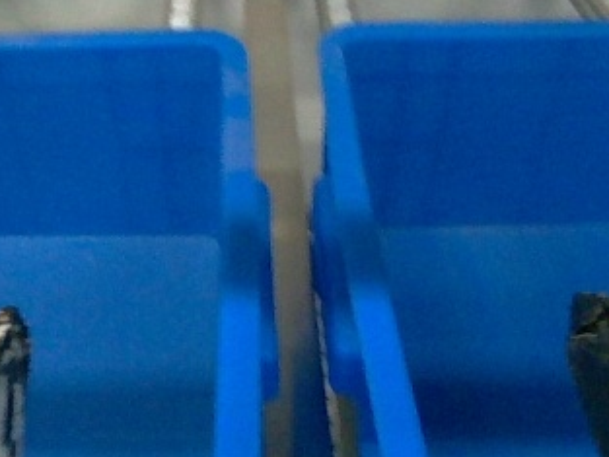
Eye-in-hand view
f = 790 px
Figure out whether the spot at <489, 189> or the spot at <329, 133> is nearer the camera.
The spot at <329, 133>

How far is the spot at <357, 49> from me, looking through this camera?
17.4 inches

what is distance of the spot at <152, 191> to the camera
19.9 inches

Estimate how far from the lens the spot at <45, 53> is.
16.9 inches

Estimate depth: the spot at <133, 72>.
17.4 inches

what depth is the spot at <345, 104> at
15.6 inches

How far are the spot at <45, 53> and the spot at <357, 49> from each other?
6.9 inches

